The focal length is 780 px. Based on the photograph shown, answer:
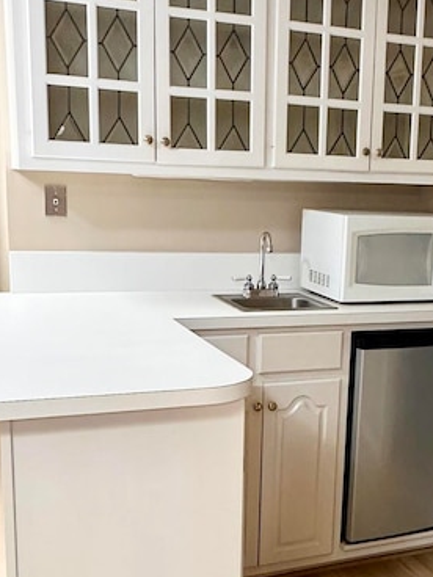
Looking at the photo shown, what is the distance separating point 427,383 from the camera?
110 inches

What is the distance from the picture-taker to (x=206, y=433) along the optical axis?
1672 mm

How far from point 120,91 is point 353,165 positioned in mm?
892

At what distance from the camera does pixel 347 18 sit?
9.51ft

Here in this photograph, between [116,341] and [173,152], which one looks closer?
[116,341]

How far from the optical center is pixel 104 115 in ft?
8.92

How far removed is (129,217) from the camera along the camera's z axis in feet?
10.1

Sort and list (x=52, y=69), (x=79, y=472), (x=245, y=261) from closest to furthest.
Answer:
(x=79, y=472) < (x=52, y=69) < (x=245, y=261)

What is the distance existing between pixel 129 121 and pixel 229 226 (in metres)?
0.64

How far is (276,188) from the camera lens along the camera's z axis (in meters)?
3.22

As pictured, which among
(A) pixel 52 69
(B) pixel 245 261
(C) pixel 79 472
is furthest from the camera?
(B) pixel 245 261

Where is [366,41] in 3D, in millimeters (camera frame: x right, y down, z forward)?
(564, -919, 2908)

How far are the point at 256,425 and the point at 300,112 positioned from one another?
1.17 metres

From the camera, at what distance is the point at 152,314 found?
2424mm

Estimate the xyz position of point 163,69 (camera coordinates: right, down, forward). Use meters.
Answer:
(-0.17, -0.73, 2.72)

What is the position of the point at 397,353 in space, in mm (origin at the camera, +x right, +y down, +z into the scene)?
(652, 234, 2721)

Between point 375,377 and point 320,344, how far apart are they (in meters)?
0.25

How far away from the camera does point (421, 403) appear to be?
2794mm

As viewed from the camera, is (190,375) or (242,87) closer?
(190,375)

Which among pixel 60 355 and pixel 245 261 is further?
pixel 245 261

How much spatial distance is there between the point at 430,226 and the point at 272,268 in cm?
70

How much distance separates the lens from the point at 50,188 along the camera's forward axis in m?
2.99

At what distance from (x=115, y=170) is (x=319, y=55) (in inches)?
33.7
